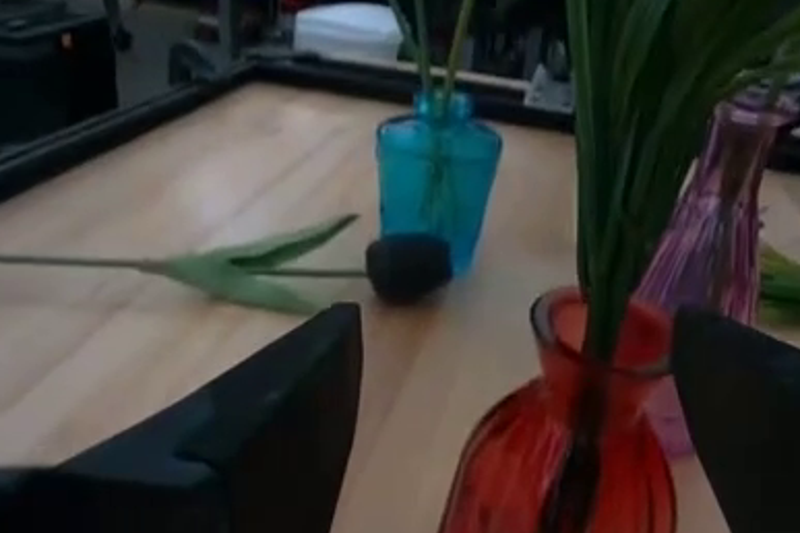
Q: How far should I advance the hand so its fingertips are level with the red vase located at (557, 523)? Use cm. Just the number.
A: 3.1
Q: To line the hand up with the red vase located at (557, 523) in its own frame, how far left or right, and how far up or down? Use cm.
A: 1.1 right; 6.8 down
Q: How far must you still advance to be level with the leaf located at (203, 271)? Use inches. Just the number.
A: 8.5
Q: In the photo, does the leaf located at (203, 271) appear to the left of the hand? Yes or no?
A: yes
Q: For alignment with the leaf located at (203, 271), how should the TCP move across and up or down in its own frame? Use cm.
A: 14.6 left; 8.5 down
